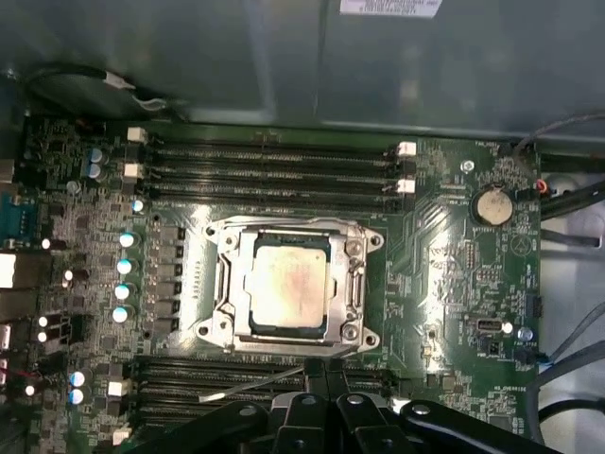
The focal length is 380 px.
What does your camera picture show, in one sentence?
It shows my black gripper over a green motherboard with a processor in its socket, inside a metal computer case.
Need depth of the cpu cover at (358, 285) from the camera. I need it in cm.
About 20.6 centimetres
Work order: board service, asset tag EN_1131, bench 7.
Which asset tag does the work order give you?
EN_1131
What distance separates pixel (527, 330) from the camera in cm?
About 20.9 centimetres
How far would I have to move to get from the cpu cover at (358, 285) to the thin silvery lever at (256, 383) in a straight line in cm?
About 7.8 centimetres
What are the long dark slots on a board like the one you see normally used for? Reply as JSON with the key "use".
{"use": "holding memory modules"}
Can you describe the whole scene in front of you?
I'm looking down at a green computer motherboard inside a grey metal case, with a processor in a silvery socket frame at its centre. Dark memory slots run above and below the socket, a round coin battery sits on the right, and black cables run along the right side. My black gripper reaches in from the bottom edge.
